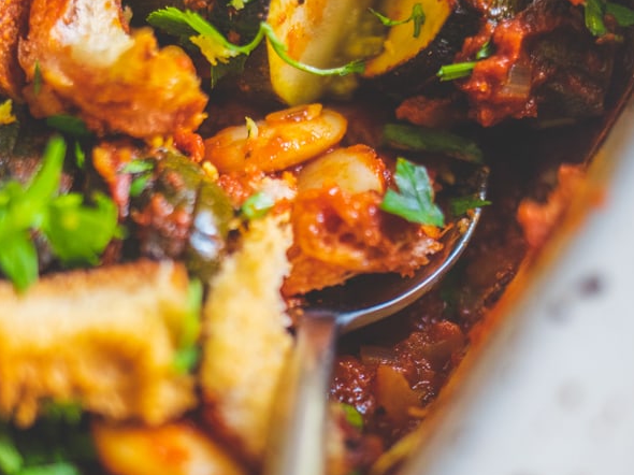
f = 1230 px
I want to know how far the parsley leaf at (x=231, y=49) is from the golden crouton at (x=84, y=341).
65 mm.
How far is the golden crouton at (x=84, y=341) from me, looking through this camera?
199 mm.
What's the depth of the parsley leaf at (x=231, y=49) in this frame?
229 mm.
